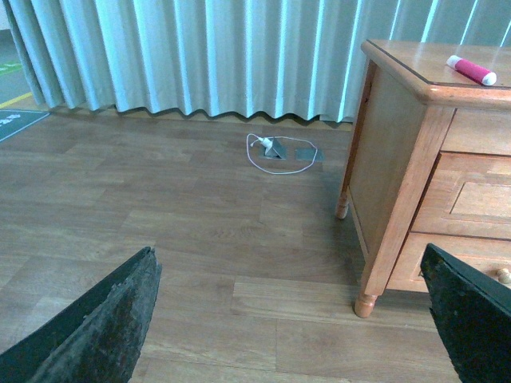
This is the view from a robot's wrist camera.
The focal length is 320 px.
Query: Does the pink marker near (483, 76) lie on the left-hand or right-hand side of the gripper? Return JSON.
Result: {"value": "right"}
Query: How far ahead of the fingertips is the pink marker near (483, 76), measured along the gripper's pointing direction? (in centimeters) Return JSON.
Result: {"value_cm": 34.4}
